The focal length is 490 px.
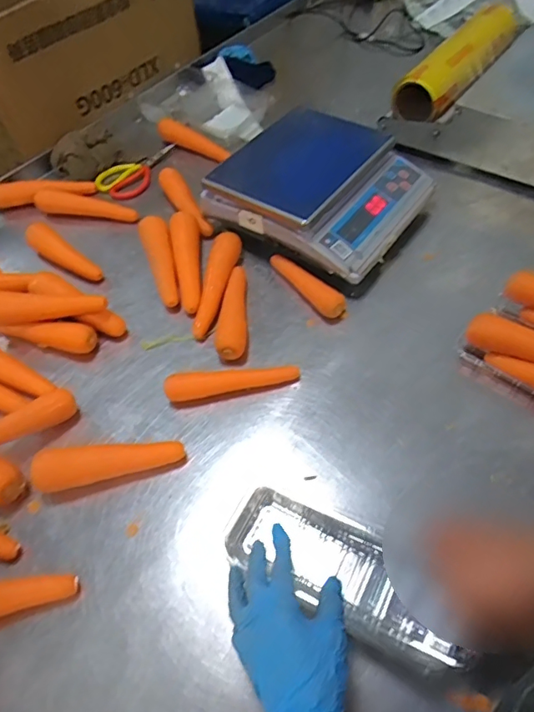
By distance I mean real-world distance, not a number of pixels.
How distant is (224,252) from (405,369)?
336 mm

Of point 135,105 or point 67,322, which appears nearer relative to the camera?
point 67,322

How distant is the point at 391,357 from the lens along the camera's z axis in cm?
69.1

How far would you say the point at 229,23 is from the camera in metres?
1.365

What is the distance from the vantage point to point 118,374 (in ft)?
2.298

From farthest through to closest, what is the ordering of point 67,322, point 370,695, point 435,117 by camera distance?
point 435,117 → point 67,322 → point 370,695

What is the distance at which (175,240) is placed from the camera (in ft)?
2.633

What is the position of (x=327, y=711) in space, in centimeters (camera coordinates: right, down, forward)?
(4.3, 25.5, 34.8)

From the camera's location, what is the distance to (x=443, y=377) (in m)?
0.675

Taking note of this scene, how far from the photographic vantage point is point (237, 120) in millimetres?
1106

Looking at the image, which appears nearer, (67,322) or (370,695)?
(370,695)

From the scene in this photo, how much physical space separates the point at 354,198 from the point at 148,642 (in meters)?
0.674

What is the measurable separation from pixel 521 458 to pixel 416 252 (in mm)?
375

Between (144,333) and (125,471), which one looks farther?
(144,333)

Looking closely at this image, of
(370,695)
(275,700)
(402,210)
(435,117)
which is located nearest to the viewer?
(275,700)

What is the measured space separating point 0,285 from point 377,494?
64.0 cm

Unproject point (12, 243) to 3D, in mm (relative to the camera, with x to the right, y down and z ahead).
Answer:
(-512, -228, 978)

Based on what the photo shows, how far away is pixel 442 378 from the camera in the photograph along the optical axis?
2.205 feet

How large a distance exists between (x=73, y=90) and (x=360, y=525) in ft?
3.282

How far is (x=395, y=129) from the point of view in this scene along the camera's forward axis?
0.979 metres

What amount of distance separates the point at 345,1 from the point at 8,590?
5.702 feet

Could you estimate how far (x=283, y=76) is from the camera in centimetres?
162.9

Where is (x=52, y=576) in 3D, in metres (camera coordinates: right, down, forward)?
(-0.231, 0.237, 0.522)
